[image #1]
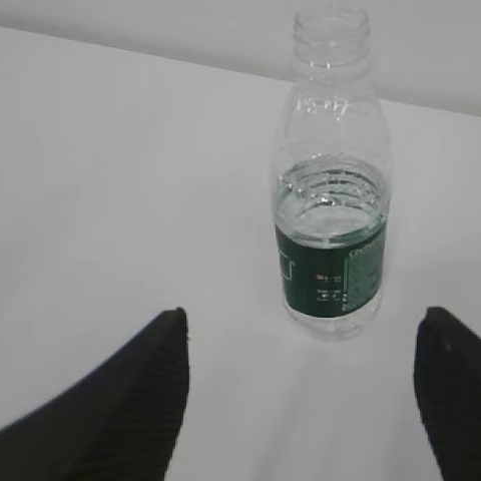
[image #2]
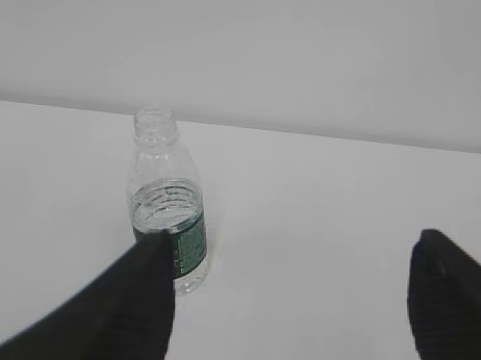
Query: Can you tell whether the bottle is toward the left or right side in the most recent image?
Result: Left.
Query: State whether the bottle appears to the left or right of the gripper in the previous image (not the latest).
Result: Right.
